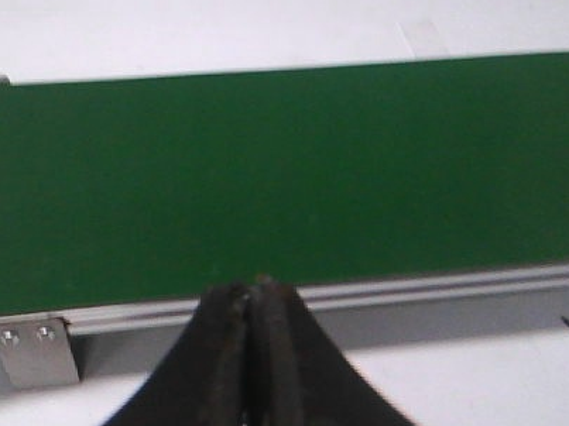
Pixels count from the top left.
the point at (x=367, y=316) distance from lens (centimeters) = 40.7
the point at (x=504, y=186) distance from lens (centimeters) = 38.0
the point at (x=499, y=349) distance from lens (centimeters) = 40.2
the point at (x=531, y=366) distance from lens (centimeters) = 39.8
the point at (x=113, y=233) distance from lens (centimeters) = 34.0
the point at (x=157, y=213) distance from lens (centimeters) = 34.9
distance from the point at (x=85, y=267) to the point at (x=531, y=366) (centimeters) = 24.8
